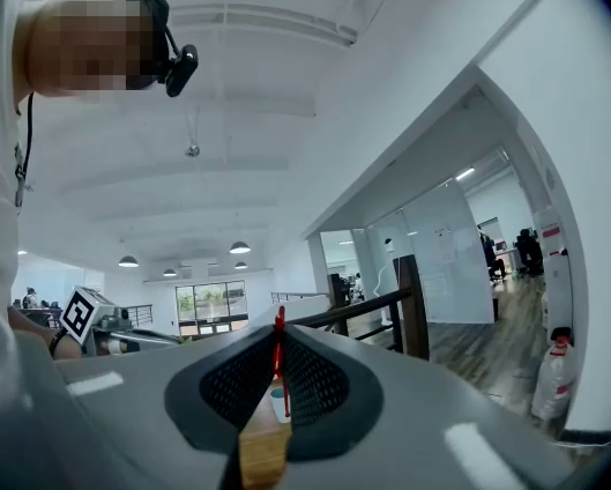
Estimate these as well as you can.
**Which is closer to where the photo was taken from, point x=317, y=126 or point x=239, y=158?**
point x=317, y=126

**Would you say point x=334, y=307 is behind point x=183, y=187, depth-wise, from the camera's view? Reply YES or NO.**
NO

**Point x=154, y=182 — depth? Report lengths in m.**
2.89 m

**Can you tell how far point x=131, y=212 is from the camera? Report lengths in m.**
3.38 m

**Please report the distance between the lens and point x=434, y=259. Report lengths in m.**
3.16 m

